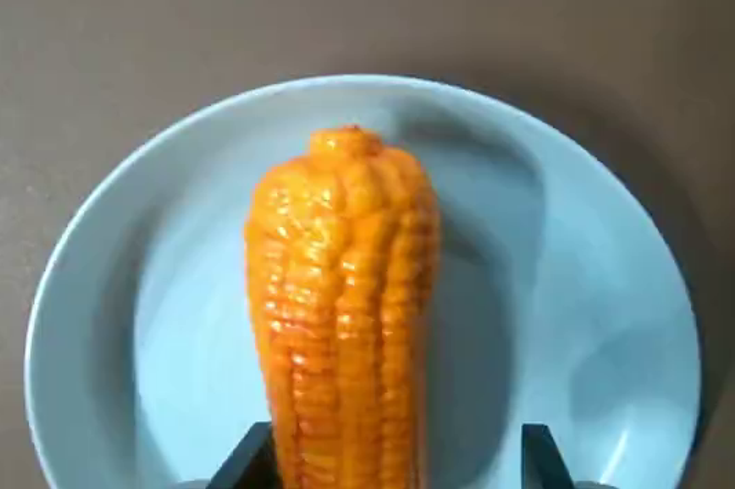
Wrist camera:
### Give the two-axis move, ignoring depth, that centers the gripper on the corn. Answer in inches. Answer in a sentence.
To aim the arm at the corn, jog it 0.4 inches left and 1.6 inches up.

### How far into the scene is the corn, counting from the camera? Answer in inches. Answer in a sentence.
The depth of the corn is 4.5 inches.

### how far is the pale blue plate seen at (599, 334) in front of gripper along the direction its pointing
Answer in inches. Answer in a sentence.
In the gripper's forward direction, the gap from the tips to the pale blue plate measures 0.5 inches.

### Looking at the gripper, is the pale blue plate off to its left or its right? Answer in a sentence.
From the hand's current position, the pale blue plate is to the right.

### What is the up/down distance the TCP must travel in the tool frame to align with the pale blue plate? Answer in inches. Answer in a sentence.
Viewed through the wrist-mounted camera, the pale blue plate is displaced vertically from the gripper's boresight by 1.1 inches up.

